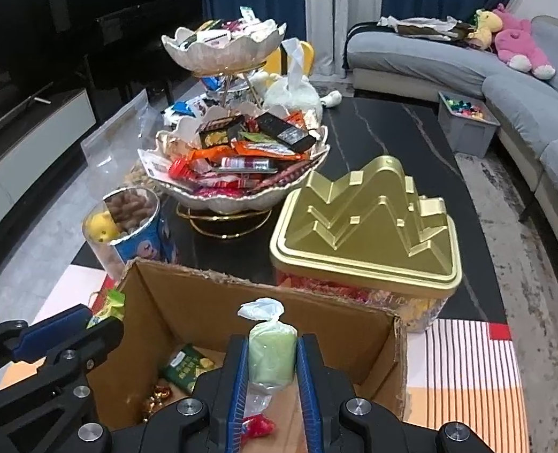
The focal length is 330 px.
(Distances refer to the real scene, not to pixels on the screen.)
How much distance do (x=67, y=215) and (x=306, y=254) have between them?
4.290ft

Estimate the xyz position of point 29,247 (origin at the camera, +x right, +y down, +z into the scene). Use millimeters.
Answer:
(-1040, 63, 1090)

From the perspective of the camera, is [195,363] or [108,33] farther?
[108,33]

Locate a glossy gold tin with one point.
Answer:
(367, 229)

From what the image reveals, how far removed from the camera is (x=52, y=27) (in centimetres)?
112.8

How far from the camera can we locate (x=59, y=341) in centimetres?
13.9

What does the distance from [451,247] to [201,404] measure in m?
0.32

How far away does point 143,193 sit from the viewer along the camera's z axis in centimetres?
36.9

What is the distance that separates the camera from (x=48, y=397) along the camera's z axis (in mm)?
90

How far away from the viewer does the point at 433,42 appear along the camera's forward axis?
4.920ft

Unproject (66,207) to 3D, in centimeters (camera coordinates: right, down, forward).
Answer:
(-95.6, -10.4, 126.5)

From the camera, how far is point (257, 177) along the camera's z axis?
0.44 m

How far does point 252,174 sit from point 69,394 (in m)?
0.37

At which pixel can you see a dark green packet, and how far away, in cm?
(188, 366), 31.9 cm

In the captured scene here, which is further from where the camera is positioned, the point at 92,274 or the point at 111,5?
the point at 111,5

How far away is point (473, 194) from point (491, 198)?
0.09m

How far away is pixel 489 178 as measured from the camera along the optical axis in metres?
1.29

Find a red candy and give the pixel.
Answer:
(260, 427)

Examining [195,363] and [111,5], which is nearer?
[195,363]

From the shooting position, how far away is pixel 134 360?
0.28 m
